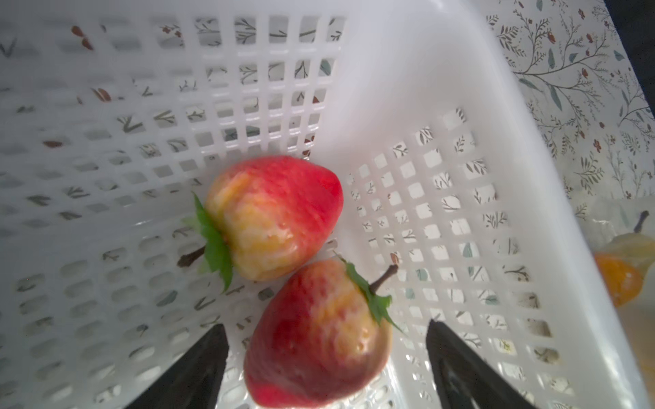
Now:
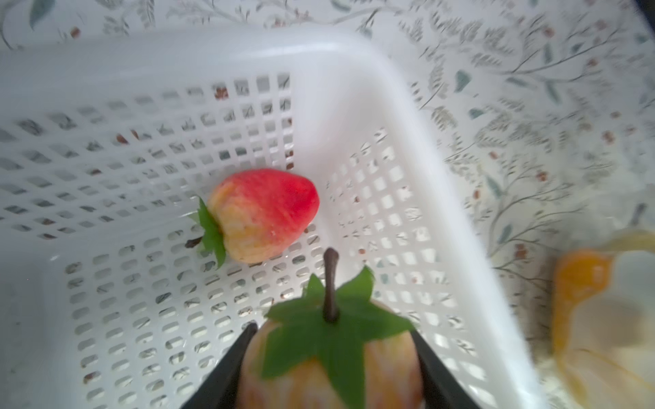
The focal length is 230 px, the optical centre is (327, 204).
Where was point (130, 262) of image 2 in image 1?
[82, 281]
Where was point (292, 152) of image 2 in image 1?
[313, 137]
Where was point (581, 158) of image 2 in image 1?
[578, 163]
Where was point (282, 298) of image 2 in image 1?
hidden
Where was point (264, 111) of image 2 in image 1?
[295, 73]
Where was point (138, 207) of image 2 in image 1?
[96, 203]
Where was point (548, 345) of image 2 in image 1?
hidden
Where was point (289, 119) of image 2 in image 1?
[325, 89]
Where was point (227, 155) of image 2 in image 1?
[234, 135]
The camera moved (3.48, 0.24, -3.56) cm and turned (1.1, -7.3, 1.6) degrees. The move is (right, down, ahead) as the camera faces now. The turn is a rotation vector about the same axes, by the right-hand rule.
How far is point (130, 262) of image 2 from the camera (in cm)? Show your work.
Match in image 1: (82, 281)
Lens distortion: small
Corrected for the turn = (82, 281) rotated by (-1.1, 7.3, -1.6) degrees = (138, 283)
Shift in y = 283 - 262 = 21 px
Pixels from centre = 283 - 204 = 79 px
Depth = (focal length × move down - pixels from centre × move ahead) / shift = (230 × 0.24 - 79 × (-3.56)) / 21 = (55.2 - (-281.24)) / 21 = 336.44 / 21 = 16.0 cm
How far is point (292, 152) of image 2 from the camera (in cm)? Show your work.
Match in image 1: (313, 137)
Lens distortion: small
Corrected for the turn = (313, 137) rotated by (-1.1, 7.3, -1.6) degrees = (341, 142)
Shift in x = 341 - 292 = 49 px
Pixels from centre = 341 - 327 = 14 px
Depth = (focal length × move right - pixels from centre × move ahead) / shift = (230 × 3.48 - 14 × (-3.56)) / 49 = (800.4 - (-49.84)) / 49 = 850.24 / 49 = 17.4 cm
